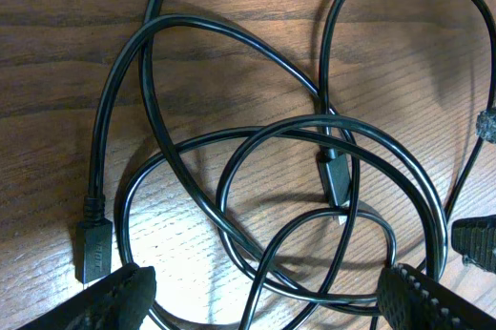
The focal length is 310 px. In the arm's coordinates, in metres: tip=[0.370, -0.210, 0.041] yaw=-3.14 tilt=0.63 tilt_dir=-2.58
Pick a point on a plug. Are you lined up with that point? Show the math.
Plug: at (93, 229)
Going straight down, the gripper lands at: (206, 234)
Error right in the picture ≈ -0.044 m
Error up in the picture ≈ 0.011 m
Picture right, in the arm's axes = (cos(yaw), sin(yaw)) = (cos(-3.14), sin(-3.14)) = (-1.000, -0.002)
Picture up, in the arm's axes = (-sin(yaw), cos(yaw)) = (0.002, -1.000)
Move = error right × picture right + error up × picture up = -0.044 × (-1.000, -0.002) + 0.011 × (0.002, -1.000) = (0.044, -0.011) m
Goal = tip + move = (0.370, -0.210) + (0.044, -0.011) = (0.414, -0.221) m
Distance to move = √(0.044² + (-0.011)²) = 0.045 m
Lined up (within 0.02 m)? 0.045 ≥ 0.02, so no
